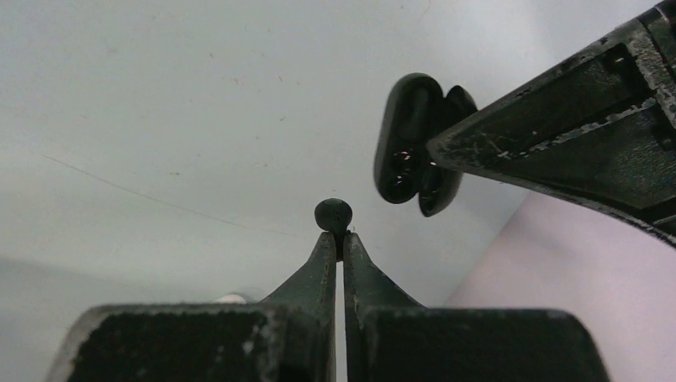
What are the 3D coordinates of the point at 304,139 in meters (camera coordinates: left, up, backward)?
(0.034, 0.052, -0.371)

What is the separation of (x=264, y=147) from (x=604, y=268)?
49.2 centimetres

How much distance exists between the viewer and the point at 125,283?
1.132ft

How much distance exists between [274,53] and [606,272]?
0.52 metres

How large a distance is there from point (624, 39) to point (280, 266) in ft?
1.25

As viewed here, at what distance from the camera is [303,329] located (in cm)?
4.1

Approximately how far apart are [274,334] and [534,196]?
0.66 meters

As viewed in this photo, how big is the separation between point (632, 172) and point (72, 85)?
0.33 m

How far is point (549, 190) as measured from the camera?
0.14 m

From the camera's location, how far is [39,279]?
30.7 cm

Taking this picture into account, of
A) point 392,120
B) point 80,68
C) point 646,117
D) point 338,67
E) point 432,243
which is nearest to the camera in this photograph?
point 646,117

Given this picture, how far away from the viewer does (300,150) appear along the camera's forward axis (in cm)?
37.4

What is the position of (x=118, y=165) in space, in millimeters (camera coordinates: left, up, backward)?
(181, 21, -299)

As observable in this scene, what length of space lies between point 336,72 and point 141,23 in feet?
0.55

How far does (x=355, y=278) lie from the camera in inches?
3.64

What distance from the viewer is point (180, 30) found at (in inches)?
10.99

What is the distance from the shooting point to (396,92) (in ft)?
0.56

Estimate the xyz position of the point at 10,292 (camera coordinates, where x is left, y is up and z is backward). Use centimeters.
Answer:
(27.4, -8.5, -30.1)

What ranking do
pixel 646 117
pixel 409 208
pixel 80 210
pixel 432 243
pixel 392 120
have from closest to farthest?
1. pixel 646 117
2. pixel 392 120
3. pixel 80 210
4. pixel 409 208
5. pixel 432 243

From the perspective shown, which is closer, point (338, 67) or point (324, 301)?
point (324, 301)

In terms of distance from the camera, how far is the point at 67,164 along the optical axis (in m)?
0.28

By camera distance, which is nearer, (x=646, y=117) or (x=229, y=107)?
(x=646, y=117)

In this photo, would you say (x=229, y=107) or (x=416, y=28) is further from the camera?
(x=416, y=28)
